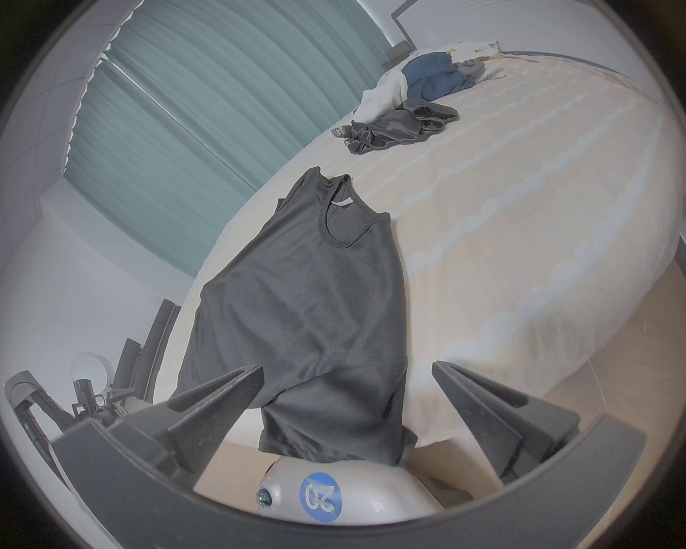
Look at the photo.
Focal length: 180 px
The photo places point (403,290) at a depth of 5.5 in.
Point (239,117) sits 43.0 in from the camera.
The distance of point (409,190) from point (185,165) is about 81.0 in.
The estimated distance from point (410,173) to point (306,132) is 60.3 in.
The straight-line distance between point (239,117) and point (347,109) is 34.6 in.
